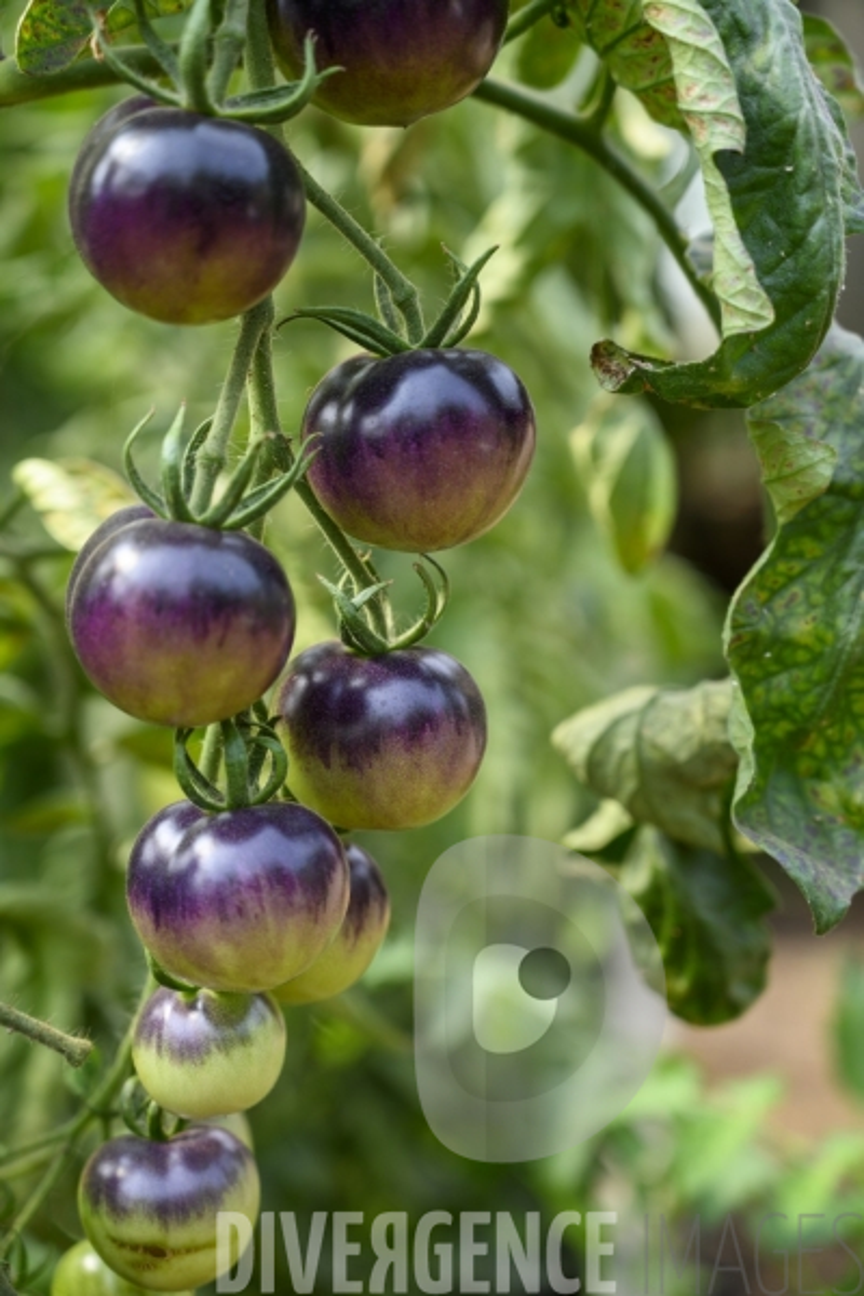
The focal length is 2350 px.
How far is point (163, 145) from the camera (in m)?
0.369
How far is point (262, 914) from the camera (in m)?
0.394
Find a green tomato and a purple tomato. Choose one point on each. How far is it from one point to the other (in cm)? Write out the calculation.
Green tomato: pixel (208, 1050), depth ≈ 41.7 cm
Purple tomato: pixel (184, 212), depth ≈ 37.0 cm
Difference in the image plane ≈ 14.0 cm
Depth difference = 41.7 - 37.0 = 4.7 cm
Total distance = sqrt(difference in the image plane^2 + depth difference^2) = sqrt(14.0^2 + 4.7^2) = 14.8 cm
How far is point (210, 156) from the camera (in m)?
0.369
